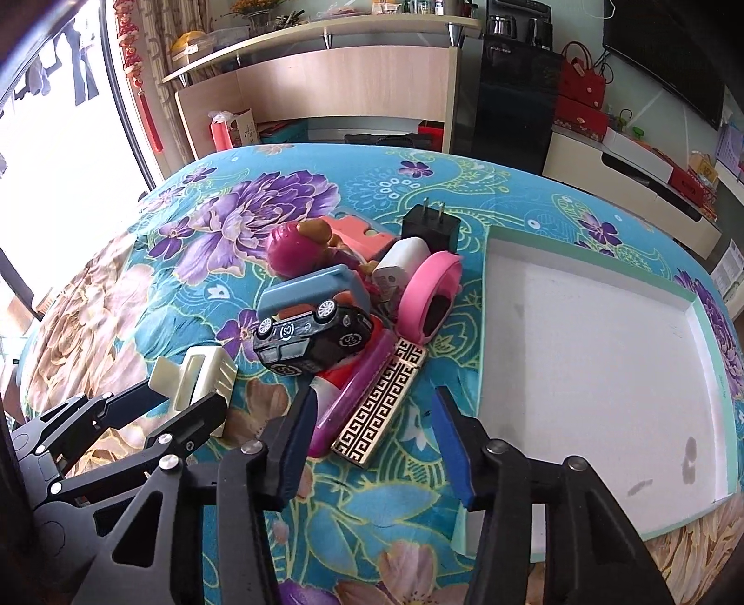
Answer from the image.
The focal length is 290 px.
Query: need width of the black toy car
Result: 1.3 inches
